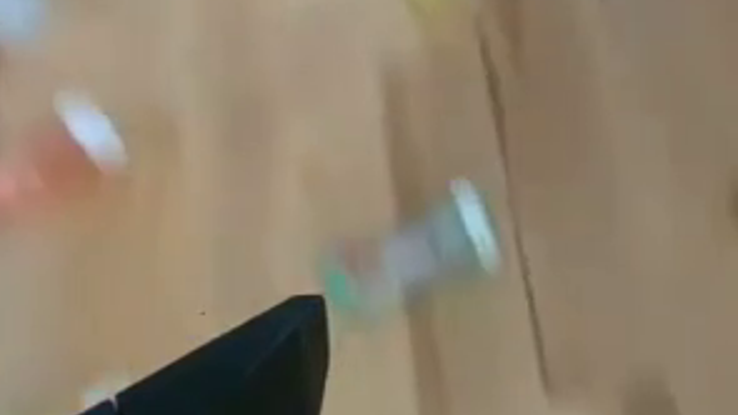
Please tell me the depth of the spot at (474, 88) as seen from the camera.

32.9 centimeters.

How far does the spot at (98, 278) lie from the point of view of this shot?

34.6 centimeters.

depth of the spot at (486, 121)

32.1 centimeters.

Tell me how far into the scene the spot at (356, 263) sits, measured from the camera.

31.4 centimeters.

